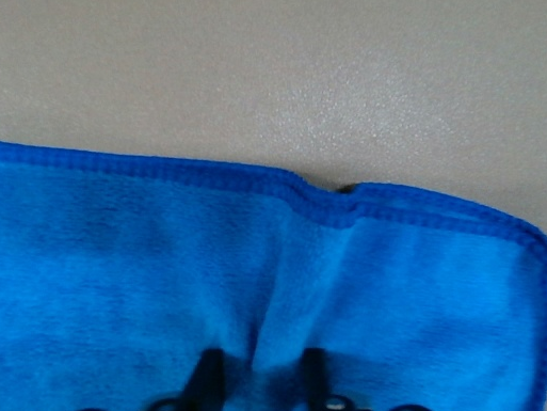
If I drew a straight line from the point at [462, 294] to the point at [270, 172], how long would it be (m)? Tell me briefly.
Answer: My estimate is 0.08 meters.
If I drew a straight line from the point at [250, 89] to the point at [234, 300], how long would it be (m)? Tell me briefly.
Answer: My estimate is 0.07 meters.
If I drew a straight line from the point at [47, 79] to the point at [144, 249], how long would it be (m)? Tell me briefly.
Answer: My estimate is 0.06 meters.
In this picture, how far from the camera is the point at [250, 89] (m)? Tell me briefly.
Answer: It's 0.14 meters away.
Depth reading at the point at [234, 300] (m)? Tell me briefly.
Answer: The camera is 0.14 meters from the point at [234, 300].
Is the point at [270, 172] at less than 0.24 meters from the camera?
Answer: yep
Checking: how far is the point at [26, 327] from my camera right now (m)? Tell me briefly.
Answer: The point at [26, 327] sits about 0.15 meters away.
